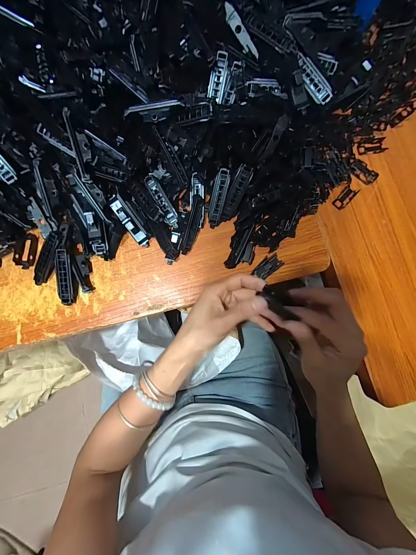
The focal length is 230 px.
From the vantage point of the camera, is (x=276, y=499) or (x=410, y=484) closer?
(x=276, y=499)

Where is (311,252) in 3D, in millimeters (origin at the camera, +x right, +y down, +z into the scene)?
(150, -37, 341)

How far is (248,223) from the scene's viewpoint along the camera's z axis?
1.070 ft

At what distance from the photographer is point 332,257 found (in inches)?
13.47

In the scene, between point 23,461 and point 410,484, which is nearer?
point 410,484

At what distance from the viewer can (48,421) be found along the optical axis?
0.881 meters

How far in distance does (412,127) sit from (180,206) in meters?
0.382

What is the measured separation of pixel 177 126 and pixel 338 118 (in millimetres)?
243

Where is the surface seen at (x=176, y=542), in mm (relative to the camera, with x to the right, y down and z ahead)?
(-24, 203, 179)

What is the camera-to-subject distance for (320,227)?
0.350 meters

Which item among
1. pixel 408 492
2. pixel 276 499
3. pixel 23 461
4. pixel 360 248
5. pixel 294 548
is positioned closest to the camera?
pixel 294 548

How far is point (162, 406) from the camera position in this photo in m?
0.284

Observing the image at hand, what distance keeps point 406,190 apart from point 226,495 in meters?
0.458

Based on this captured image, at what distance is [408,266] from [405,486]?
2.006 ft

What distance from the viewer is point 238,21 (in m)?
0.277

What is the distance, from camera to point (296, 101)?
29.8cm

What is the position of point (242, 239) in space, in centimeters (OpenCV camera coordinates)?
(4.8, -5.4, 32.9)

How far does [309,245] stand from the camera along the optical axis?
34.2 centimetres

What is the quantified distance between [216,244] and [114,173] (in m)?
0.168

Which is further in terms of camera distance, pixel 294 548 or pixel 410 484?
pixel 410 484

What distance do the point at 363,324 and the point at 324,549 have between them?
0.246 meters

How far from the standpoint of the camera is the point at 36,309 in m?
0.333

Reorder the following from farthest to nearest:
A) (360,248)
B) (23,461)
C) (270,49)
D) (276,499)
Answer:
(23,461), (360,248), (270,49), (276,499)
